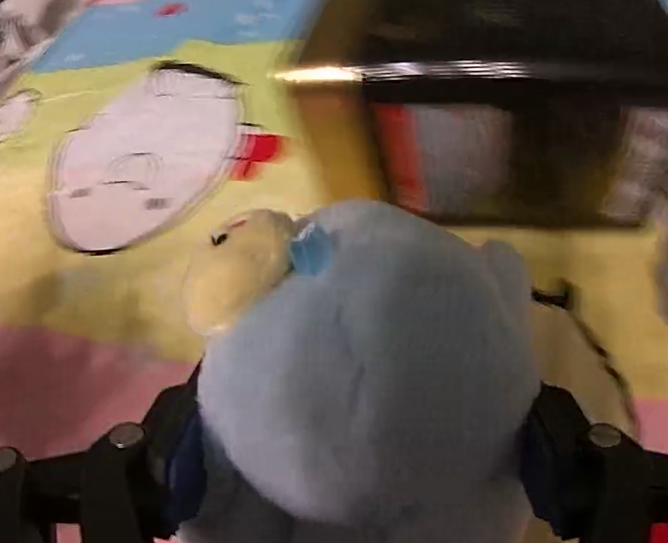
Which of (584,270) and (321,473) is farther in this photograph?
(584,270)

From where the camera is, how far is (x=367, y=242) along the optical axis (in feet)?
0.312

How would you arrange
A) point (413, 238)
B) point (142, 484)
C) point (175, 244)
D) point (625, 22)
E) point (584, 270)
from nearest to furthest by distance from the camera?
1. point (142, 484)
2. point (413, 238)
3. point (625, 22)
4. point (584, 270)
5. point (175, 244)

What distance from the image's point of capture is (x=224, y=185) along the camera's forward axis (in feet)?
0.831

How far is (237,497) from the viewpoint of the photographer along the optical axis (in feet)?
0.281

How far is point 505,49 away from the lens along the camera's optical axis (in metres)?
0.125

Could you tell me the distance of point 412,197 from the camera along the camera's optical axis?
184mm

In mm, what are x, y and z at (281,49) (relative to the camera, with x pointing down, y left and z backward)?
(-159, 40, -306)

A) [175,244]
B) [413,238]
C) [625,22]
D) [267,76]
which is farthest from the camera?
[267,76]

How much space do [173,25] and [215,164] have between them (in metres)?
0.202

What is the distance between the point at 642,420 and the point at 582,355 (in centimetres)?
3.8

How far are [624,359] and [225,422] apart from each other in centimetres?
15.5

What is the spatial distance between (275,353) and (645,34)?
0.502 feet

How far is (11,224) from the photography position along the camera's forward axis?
0.895 ft

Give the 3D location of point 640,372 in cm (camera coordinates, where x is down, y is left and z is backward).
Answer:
(4.4, -12.2, -15.4)

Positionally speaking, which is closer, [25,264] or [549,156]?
[549,156]

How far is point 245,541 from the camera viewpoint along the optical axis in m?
0.084

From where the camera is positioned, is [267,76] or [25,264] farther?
[267,76]

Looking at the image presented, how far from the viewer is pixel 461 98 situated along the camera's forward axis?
135 millimetres

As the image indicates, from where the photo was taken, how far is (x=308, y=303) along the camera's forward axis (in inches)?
3.51

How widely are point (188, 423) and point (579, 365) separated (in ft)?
0.481

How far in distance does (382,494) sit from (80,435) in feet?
0.576

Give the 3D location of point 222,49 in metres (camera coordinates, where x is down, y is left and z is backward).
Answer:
(-0.169, 0.089, -0.321)
